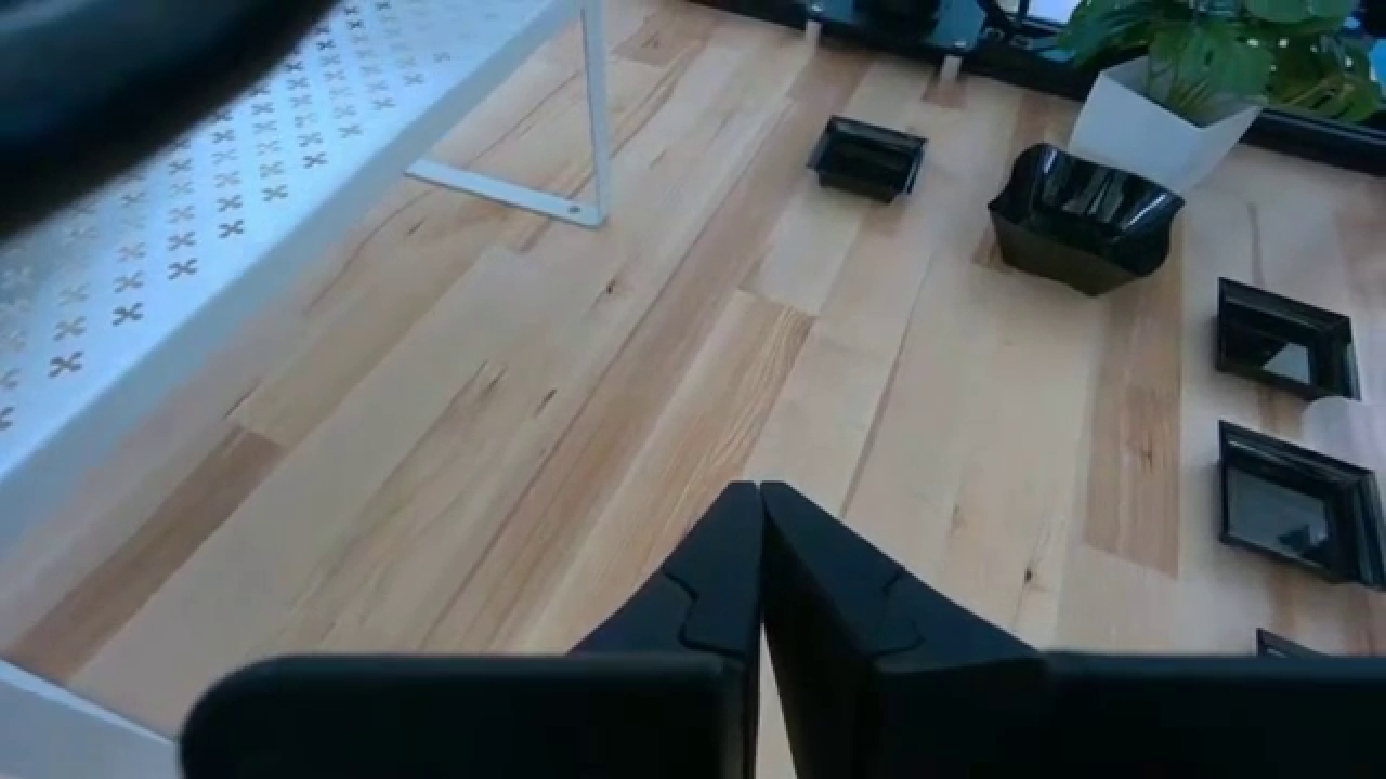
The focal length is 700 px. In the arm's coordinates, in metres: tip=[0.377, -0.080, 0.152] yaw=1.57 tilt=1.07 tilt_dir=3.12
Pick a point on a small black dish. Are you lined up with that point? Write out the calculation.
Small black dish: at (1283, 338)
Going straight down, the gripper lands at: (712, 773)
Offset right in the image ≈ 0.296 m
Offset up in the image ≈ 0.198 m
Image right, in the arm's axes = (cos(yaw), sin(yaw)) = (cos(1.57), sin(1.57)) = (0.001, 1.000)
Image up, in the arm's axes = (-sin(yaw), cos(yaw)) = (-1.000, 0.001)
Move = offset right × image right + offset up × image up = 0.296 × (0.001, 1.000) + 0.198 × (-1.000, 0.001) = (-0.198, 0.296) m
New position = tip + move = (0.377, -0.080) + (-0.198, 0.296) = (0.179, 0.216) m
Length of the move = √((-0.198)² + 0.296²) = 0.356 m
Lined up (within 0.02 m)? 0.356 ≥ 0.02, so no
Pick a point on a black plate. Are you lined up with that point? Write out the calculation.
Black plate: at (1302, 505)
Going straight down, the gripper lands at: (712, 773)
Offset right in the image ≈ 0.257 m
Offset up in the image ≈ 0.103 m
Image right, in the arm's axes = (cos(yaw), sin(yaw)) = (cos(1.57), sin(1.57)) = (0.001, 1.000)
Image up, in the arm's axes = (-sin(yaw), cos(yaw)) = (-1.000, 0.001)
Move = offset right × image right + offset up × image up = 0.257 × (0.001, 1.000) + 0.103 × (-1.000, 0.001) = (-0.103, 0.257) m
New position = tip + move = (0.377, -0.080) + (-0.103, 0.257) = (0.274, 0.177) m
Length of the move = √((-0.103)² + 0.257²) = 0.277 m
Lined up (within 0.02 m)? 0.277 ≥ 0.02, so no
